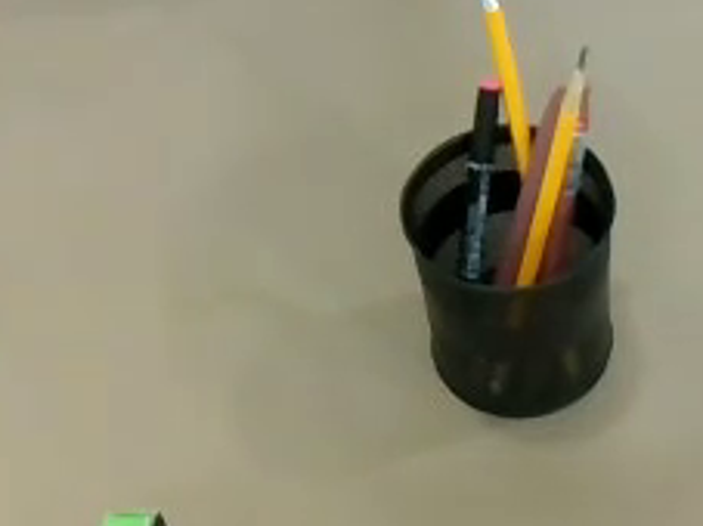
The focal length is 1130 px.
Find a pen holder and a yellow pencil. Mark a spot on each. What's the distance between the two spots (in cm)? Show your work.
Pen holder: pixel (521, 354), depth ≈ 44.5 cm
Yellow pencil: pixel (521, 131), depth ≈ 44.1 cm
Offset across the image ≈ 8.8 cm
Depth offset = 44.5 − 44.1 = 0.4 cm
Straight-line distance = √(offset across the image² + depth offset²) = √(8.8² + 0.4²) = 8.8 cm
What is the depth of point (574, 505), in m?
0.453
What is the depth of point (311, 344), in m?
0.516
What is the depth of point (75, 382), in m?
0.515
